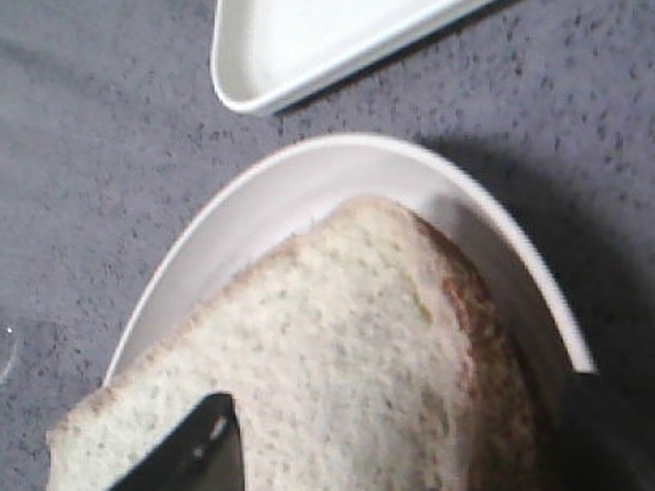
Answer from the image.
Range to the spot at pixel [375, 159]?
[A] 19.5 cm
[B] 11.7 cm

A

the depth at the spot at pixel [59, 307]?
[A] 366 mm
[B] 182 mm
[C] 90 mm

A

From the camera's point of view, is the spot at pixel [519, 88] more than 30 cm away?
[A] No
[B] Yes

A

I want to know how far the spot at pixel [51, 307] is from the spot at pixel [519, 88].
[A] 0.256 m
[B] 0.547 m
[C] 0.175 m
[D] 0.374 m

A

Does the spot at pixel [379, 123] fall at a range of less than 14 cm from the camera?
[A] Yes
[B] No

B

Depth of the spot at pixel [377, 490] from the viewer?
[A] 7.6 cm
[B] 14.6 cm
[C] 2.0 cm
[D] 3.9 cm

B

